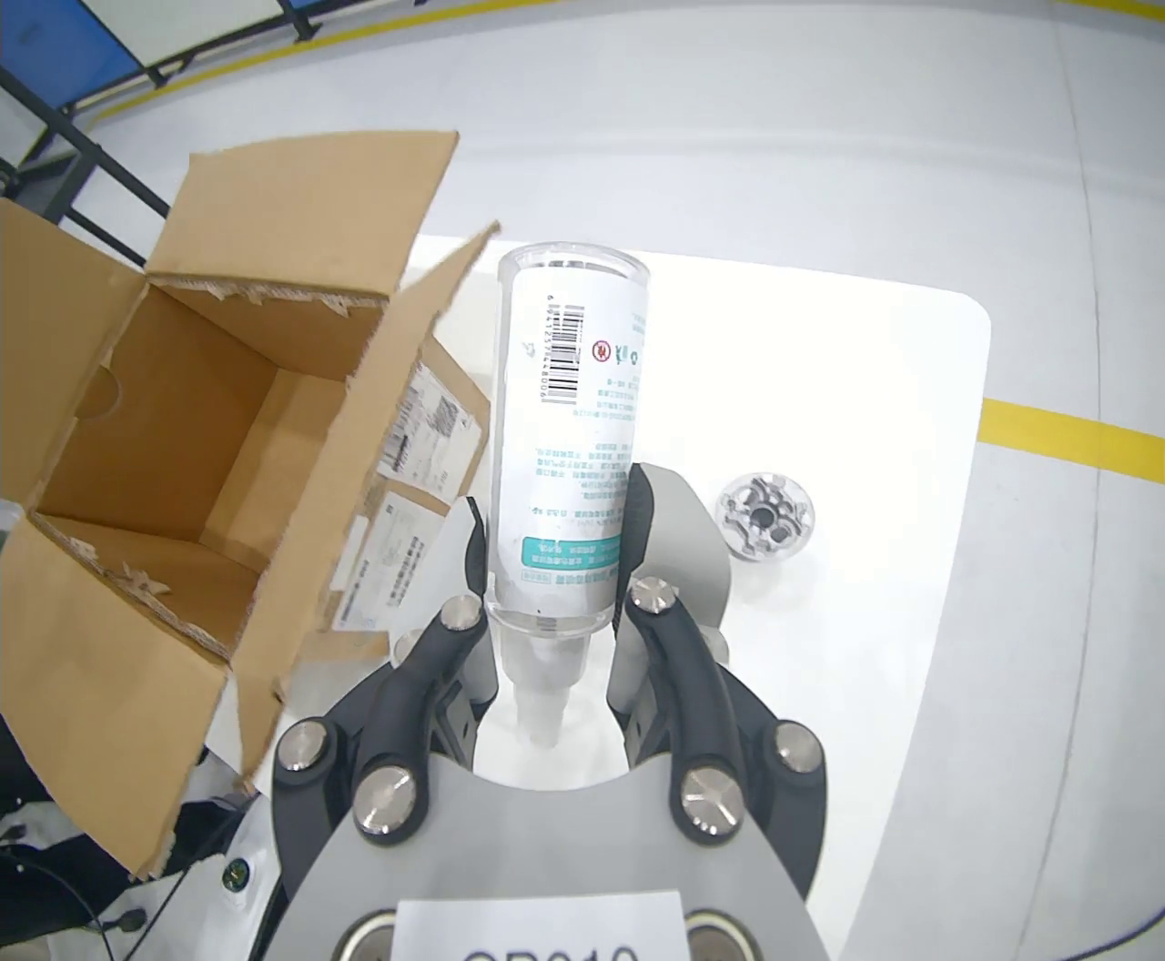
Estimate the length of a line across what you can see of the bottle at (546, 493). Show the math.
Real span ≈ 3.2 cm
Opposite edges: (491, 491), (624, 498)
Span in pixels = √((624 - 491)² + (498 - 491)²) = 133 px
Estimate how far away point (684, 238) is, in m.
1.184
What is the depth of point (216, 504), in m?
0.455
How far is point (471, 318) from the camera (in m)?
0.438
